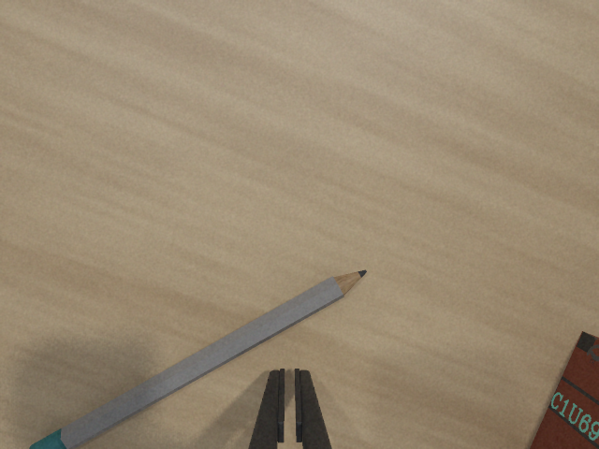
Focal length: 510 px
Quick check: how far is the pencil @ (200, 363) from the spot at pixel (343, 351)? 1.8 inches
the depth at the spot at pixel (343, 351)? 6.5 inches
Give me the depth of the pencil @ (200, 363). 6.1 inches
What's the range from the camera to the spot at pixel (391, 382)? 6.6 inches
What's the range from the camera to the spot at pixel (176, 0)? 5.9 inches
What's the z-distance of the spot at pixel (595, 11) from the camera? 6.3 inches
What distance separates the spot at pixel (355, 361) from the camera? 6.5 inches
